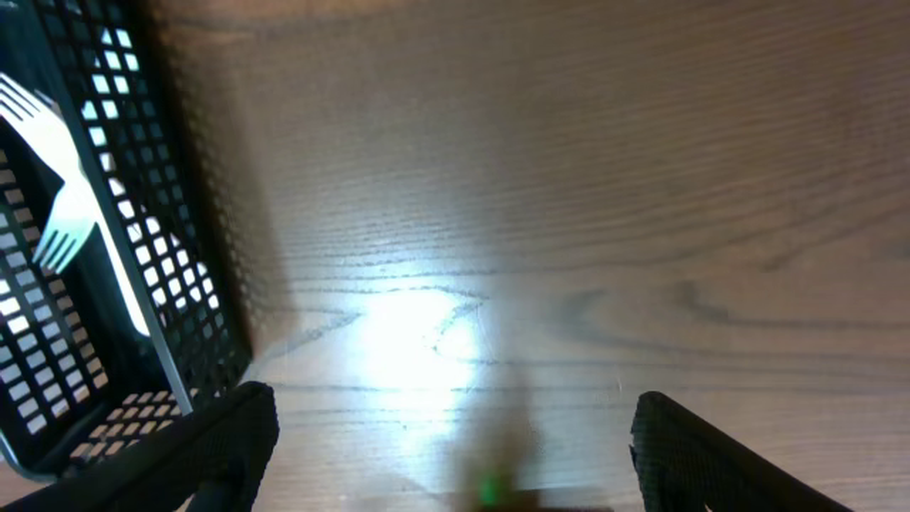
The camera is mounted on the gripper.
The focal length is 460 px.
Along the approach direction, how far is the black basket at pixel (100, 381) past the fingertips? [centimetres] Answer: Looks like 18.4 cm.
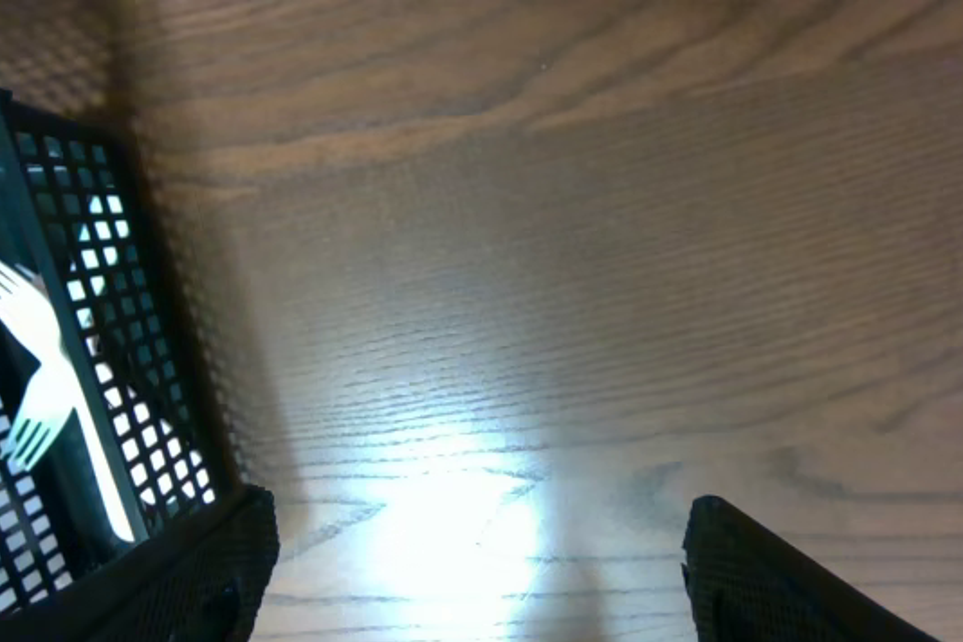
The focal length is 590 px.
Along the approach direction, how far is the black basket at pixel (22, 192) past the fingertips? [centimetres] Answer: Looks like 15.0 cm.
